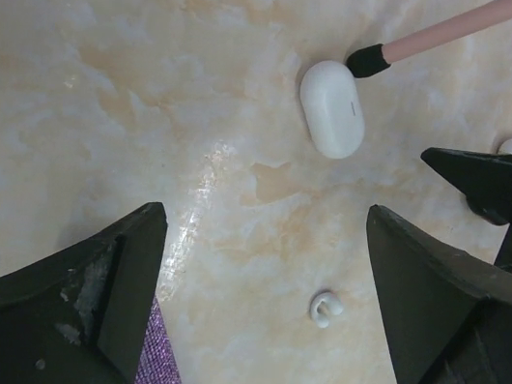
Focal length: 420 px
**Question:** Along the approach direction, how far is the white charging case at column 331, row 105 past the fingertips?
**Answer:** Close to 11.9 centimeters.

**Question:** In which lateral direction, left or right, does the white charging case sit relative to the gripper?
**Answer:** Easy: right.

